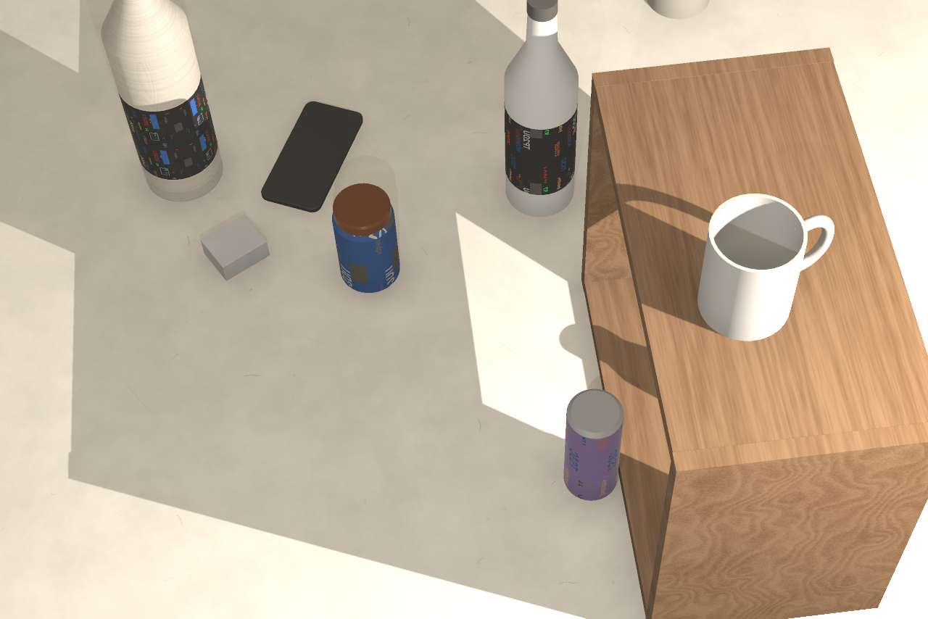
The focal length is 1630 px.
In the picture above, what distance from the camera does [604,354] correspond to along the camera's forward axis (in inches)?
65.87

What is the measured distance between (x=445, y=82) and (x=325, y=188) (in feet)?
0.678

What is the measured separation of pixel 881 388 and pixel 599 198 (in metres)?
0.412

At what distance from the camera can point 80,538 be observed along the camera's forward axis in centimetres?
159.5

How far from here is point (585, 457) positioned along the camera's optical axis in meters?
1.524

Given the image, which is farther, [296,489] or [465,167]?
[465,167]

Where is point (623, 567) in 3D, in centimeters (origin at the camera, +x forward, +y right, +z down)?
(156.0, 15.3, 24.7)

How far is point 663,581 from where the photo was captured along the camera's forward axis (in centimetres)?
142.0

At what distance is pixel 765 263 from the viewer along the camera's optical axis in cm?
133.5

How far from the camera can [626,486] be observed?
5.213ft

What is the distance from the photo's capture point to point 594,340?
66.73 inches

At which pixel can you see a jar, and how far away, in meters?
[365,238], 1.658 meters

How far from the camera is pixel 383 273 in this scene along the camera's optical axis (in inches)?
67.53

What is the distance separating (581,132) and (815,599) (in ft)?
2.038

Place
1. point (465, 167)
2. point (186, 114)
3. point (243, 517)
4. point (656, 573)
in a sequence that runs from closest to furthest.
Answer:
1. point (656, 573)
2. point (243, 517)
3. point (186, 114)
4. point (465, 167)

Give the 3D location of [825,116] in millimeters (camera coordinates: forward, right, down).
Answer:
(1435, 319, -170)

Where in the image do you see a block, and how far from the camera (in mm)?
(235, 247), 1749 mm

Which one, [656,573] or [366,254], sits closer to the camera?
[656,573]

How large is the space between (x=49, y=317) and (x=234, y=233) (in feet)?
0.709
